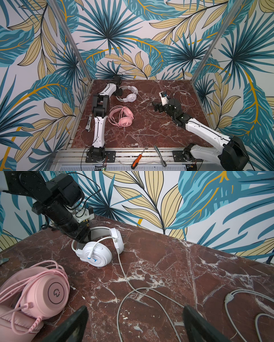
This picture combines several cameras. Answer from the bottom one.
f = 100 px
lateral delta fingertips to the pink over-ear headset @ (44, 293)
Round it. Reply in plain English. For the pink over-ear headset @ (44, 293): 0.20 metres to the left.
What's the approach-axis offset to the pink over-ear headset @ (44, 293) from the fingertips? Round it. Reply in plain English. 0.10 metres forward.
